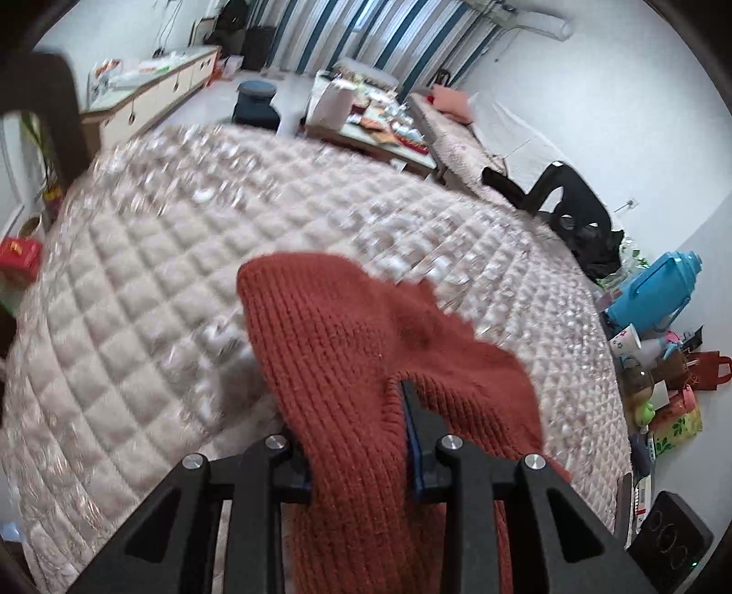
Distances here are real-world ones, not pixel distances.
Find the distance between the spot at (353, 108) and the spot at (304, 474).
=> 1.457 meters
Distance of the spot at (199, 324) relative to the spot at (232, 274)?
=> 0.044 meters
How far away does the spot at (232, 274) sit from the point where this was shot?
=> 0.179 meters
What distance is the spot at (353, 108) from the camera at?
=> 1.092 meters
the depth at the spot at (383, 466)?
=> 0.087 meters
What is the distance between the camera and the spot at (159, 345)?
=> 0.135 meters
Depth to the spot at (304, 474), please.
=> 0.074 meters
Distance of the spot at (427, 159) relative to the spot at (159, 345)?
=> 1.374 meters
